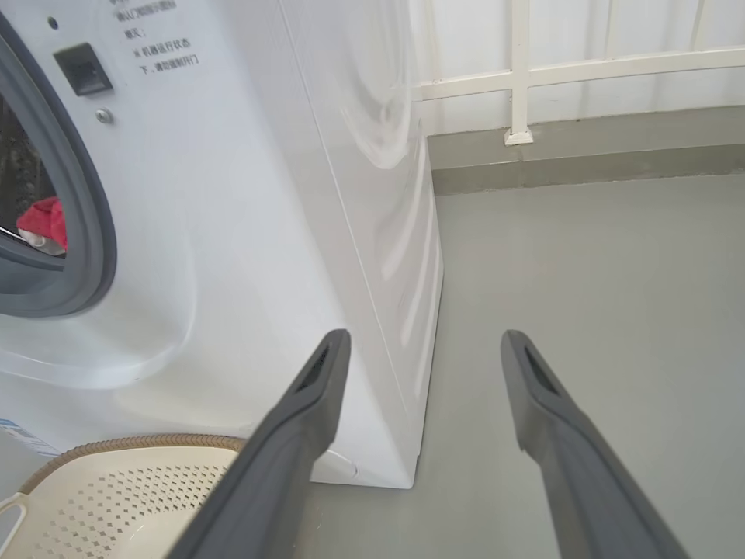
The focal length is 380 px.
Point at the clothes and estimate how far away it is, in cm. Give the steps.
Location: (44, 221)
Edge pixels: (35, 202), (48, 254)
Span in the image = sqrt((48 - 35)**2 + (254 - 202)**2) = 54 px
Physical span ~ 5.0 cm
Distance from the camera = focal length * physical span / span in the image = 380 * 5.0 / 54 = 35.2 cm
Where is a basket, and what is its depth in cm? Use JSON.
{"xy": [134, 490], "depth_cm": 43.2}
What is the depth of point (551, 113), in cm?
103.2
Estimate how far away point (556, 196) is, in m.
0.873
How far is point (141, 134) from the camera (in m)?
0.191
